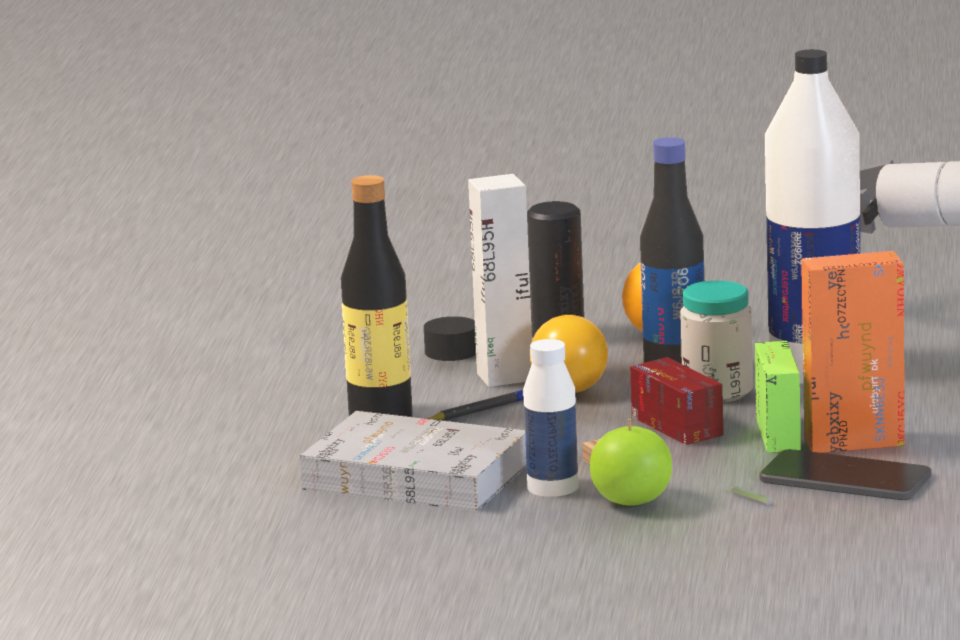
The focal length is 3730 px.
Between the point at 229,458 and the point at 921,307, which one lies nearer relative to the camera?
the point at 229,458

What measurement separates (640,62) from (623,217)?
631mm

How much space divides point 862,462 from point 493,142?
1122 mm

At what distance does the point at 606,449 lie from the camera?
127.41 inches

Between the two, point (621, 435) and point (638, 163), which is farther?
point (638, 163)

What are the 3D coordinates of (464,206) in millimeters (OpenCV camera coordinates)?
(-17, -125, 4104)

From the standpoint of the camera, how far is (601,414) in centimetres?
347.6

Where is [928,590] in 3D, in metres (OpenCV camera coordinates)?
(0.367, 0.222, 3.059)

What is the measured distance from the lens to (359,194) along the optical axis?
3412 mm

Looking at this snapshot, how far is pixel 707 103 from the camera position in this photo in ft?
14.597

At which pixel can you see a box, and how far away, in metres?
[677,400], 3.387 metres

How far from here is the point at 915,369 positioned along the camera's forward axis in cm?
355.4

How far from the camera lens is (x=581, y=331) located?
349.9 cm

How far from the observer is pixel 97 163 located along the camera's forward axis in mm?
4321

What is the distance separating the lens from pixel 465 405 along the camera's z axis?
348.7 centimetres

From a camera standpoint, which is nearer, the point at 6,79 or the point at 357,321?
the point at 357,321

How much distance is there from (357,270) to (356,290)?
0.060 feet

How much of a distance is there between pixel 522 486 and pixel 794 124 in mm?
440
